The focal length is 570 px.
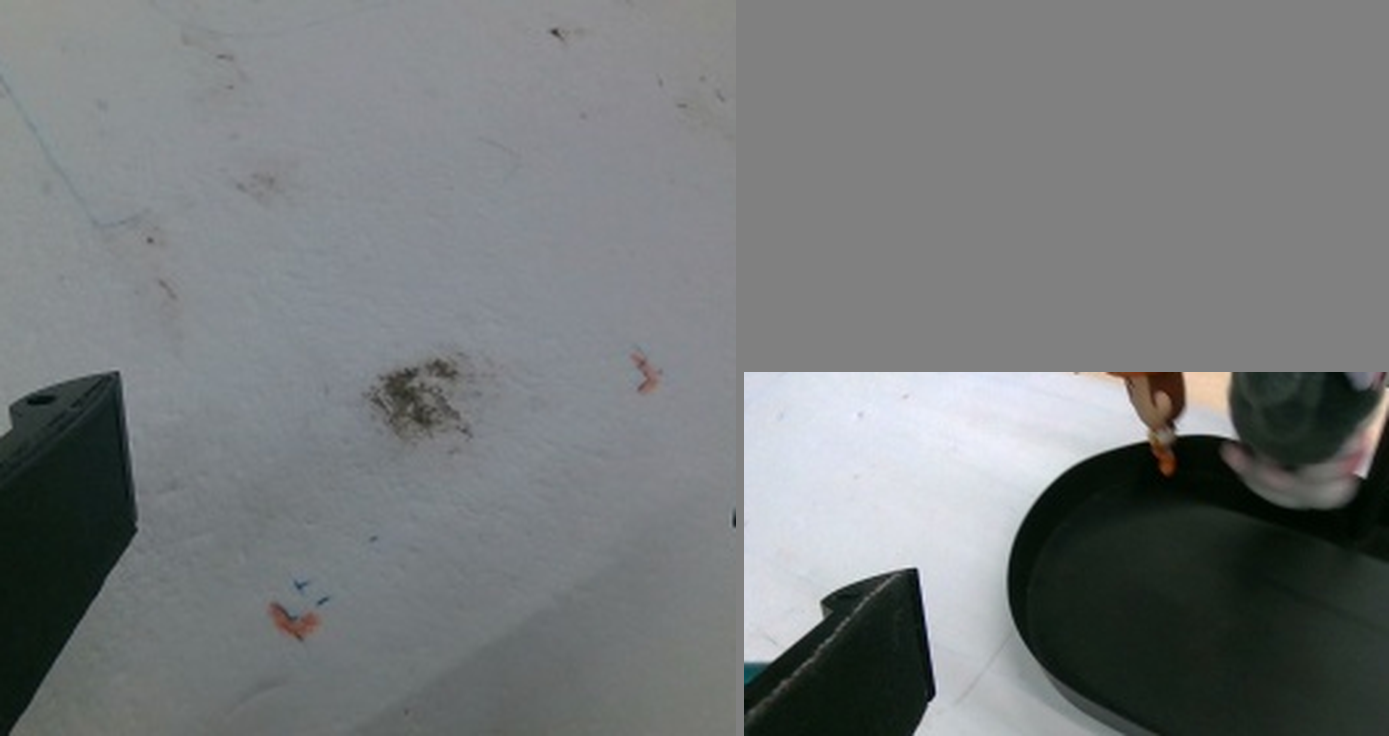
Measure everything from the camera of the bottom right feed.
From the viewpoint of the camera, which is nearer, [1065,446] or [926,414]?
[1065,446]

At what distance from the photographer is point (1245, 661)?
25.0cm

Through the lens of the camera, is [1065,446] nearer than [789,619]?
No

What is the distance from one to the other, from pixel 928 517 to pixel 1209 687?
0.616 ft

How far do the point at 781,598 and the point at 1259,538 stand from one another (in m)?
0.257

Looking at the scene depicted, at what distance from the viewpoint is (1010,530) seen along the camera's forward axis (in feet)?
1.057

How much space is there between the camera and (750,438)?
413 millimetres

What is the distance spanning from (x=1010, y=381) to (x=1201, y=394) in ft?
0.429

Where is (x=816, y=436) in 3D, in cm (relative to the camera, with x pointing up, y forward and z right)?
(7.8, 40.2, -16.4)

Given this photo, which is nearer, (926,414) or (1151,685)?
(1151,685)

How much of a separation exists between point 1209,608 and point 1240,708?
51 millimetres

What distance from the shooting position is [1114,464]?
0.303 metres

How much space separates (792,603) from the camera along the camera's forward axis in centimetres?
32.3

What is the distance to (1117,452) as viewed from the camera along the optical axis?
0.296 m

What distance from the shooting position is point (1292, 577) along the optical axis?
26.9 cm

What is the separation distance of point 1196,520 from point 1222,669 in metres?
0.086

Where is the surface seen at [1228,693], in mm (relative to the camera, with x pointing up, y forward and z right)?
(-61, 244, 71)

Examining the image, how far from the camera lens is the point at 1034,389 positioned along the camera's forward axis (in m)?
0.389

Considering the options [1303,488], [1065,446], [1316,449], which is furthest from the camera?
[1065,446]

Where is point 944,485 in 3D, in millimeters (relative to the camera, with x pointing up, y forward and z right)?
(40, 353, -71)

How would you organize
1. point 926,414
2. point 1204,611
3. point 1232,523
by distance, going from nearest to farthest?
point 1204,611, point 1232,523, point 926,414

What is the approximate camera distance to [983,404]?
388mm

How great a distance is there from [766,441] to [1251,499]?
1.052ft
